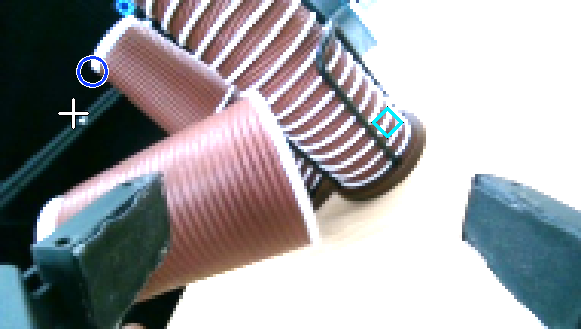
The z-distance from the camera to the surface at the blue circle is 109.2 centimetres.
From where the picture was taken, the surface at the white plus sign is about 101.6 centimetres away.
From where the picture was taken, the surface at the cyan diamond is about 24.3 centimetres away.
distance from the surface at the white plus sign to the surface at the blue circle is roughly 18.2 centimetres
